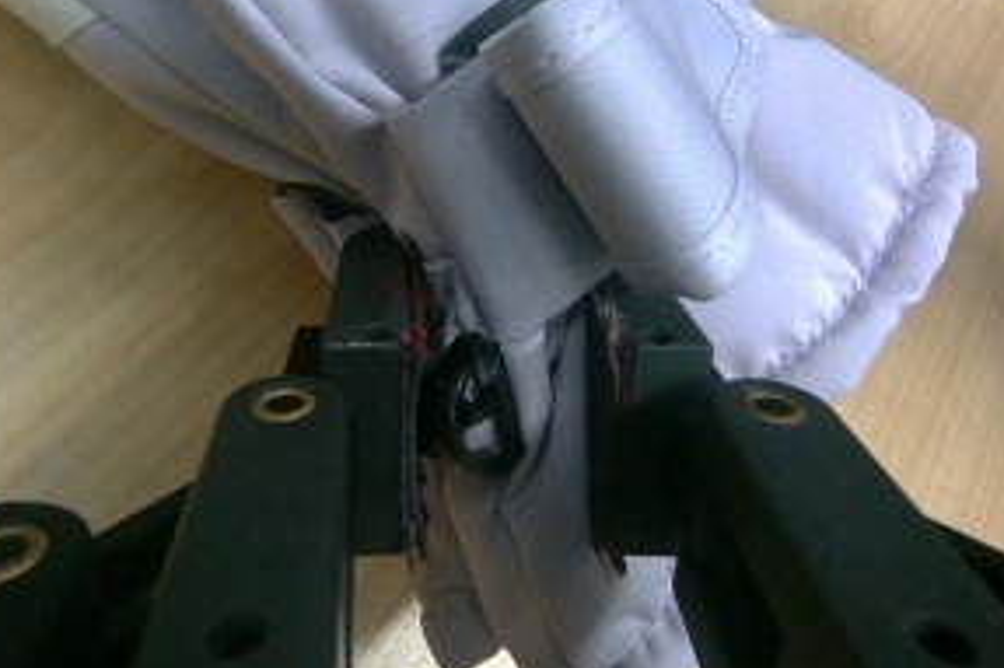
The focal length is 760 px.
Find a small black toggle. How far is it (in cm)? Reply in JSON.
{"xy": [477, 407], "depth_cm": 8.9}
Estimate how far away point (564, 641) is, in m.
0.089
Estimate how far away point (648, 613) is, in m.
0.093
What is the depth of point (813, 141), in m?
0.110
